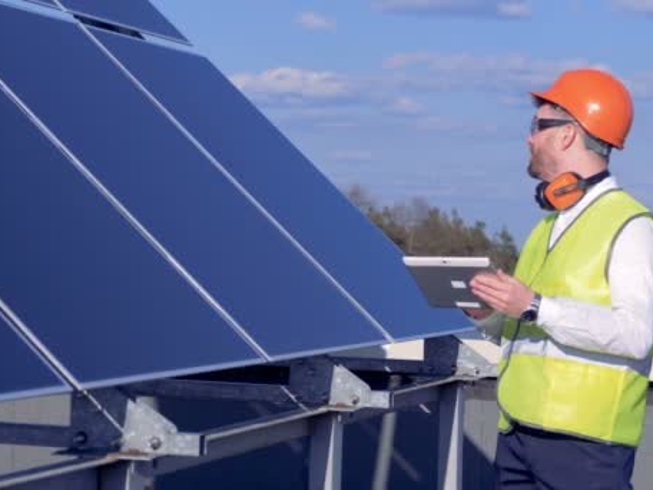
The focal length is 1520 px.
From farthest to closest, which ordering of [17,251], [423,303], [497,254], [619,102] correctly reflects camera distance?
[497,254], [423,303], [619,102], [17,251]

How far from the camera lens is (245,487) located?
10.5 meters

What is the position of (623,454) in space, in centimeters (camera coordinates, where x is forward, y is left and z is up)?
(528, -103, -73)

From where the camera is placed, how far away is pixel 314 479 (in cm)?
655

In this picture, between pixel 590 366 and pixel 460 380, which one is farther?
pixel 460 380

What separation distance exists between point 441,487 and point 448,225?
5154 cm

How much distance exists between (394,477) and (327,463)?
4120mm

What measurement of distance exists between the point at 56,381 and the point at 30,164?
4.34 feet

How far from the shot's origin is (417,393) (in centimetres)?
783

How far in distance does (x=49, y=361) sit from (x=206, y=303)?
144cm

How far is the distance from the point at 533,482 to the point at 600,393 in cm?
50

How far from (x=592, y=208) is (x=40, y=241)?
1.92 m

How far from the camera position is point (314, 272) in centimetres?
694

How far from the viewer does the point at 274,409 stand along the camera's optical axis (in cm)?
1022

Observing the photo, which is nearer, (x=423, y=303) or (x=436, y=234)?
(x=423, y=303)

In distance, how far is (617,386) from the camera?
5.23 meters

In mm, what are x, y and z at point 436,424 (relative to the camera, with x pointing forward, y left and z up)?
(10741, -775, -1272)

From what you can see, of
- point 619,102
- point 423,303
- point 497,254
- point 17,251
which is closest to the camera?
point 17,251

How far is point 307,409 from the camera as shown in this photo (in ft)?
21.1

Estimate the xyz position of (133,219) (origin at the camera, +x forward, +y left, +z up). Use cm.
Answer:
(562, 71, 9)

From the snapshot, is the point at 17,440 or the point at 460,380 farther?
the point at 460,380

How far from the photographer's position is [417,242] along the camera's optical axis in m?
58.0

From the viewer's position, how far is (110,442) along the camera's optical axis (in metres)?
4.63
